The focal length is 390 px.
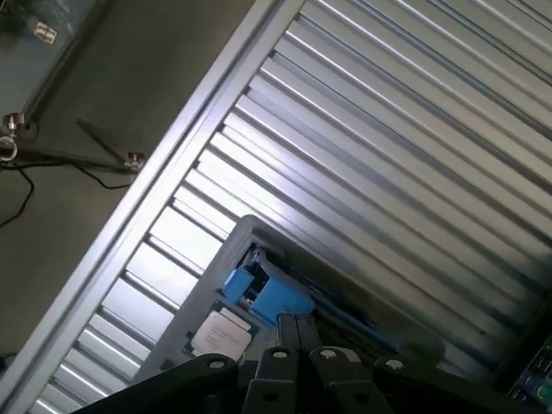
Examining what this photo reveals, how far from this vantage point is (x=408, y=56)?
34.6cm

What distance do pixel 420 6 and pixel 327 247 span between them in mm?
231

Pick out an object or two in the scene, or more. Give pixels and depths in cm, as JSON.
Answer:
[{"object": "disk", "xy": [283, 300], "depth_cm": 18.6}, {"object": "dull floor", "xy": [148, 54], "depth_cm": 116.9}]

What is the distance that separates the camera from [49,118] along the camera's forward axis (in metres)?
1.17

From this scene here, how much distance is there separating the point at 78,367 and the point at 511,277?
15.68 inches

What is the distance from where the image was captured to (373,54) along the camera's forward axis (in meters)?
0.35

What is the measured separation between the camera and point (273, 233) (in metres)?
0.34

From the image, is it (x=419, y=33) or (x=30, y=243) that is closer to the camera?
(x=419, y=33)

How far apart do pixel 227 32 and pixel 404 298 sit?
1059 mm

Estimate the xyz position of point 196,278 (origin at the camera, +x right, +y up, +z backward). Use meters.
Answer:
(-0.071, -0.064, -0.345)

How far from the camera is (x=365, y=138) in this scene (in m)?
0.35

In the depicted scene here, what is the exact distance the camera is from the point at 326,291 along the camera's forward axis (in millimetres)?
326

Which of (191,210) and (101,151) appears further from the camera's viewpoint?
(101,151)

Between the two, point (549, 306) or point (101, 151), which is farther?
point (101, 151)

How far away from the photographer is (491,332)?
349 mm

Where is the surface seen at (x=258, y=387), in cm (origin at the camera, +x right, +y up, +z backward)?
(-0.4, -4.1, -8.8)

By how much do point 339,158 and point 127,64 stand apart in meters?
1.05

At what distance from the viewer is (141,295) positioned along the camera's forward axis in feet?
1.13
